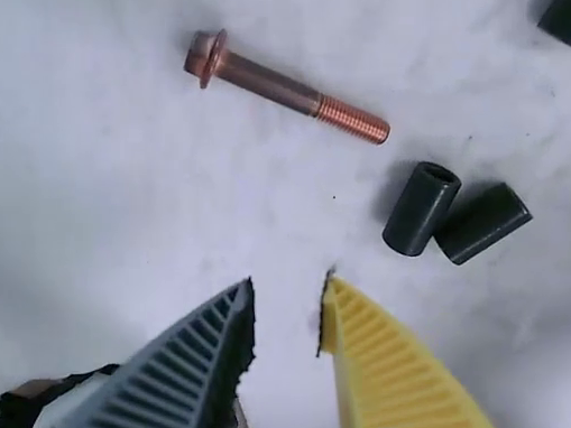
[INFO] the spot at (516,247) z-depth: 21 centimeters
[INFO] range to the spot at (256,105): 19 centimeters
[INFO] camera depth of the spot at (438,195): 19 centimeters
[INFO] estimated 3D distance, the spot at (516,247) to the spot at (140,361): 17 centimeters
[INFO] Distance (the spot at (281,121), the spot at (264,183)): 3 centimeters
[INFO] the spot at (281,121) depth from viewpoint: 19 centimeters
